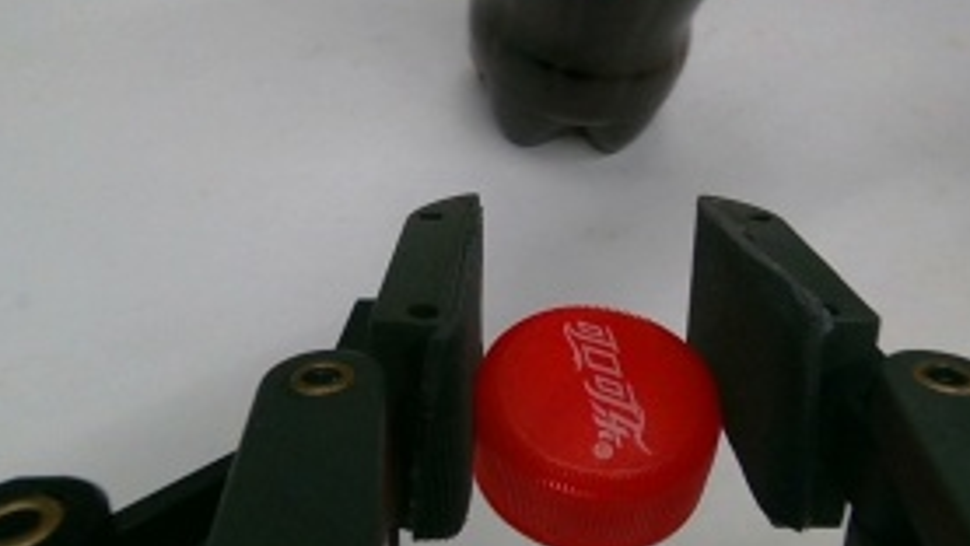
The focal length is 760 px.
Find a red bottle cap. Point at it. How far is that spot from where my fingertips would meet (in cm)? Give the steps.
Where the fingertips would meet: pixel (600, 306), depth ≈ 11.4 cm
Red bottle cap: pixel (593, 407), depth ≈ 8.1 cm
Forward = object depth - fingertip depth = 8.1 - 11.4 = -3.3 cm
Right of the fingertips ≈ -0.3 cm
Down from the fingertips ≈ 0.9 cm
Straight-line distance = sqrt(forward^2 + right^2 + down^2) = sqrt((-3.3)^2 + (-0.3)^2 + 0.9^2) = 3.4 cm
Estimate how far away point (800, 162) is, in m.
0.235
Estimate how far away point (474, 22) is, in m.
0.202
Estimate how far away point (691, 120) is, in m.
0.237
